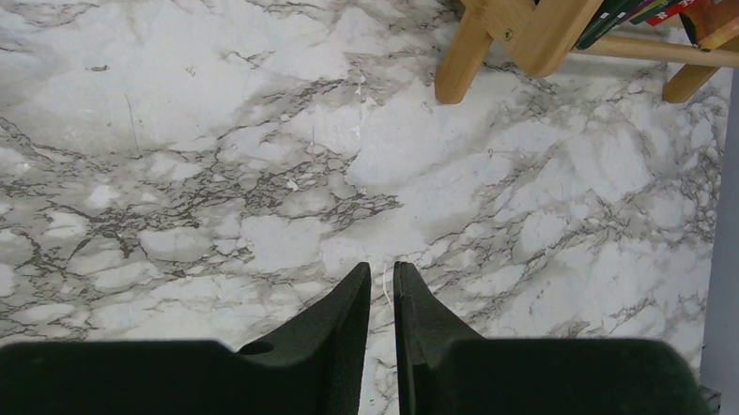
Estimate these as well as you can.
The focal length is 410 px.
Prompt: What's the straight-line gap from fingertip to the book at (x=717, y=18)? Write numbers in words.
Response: thirty-eight centimetres

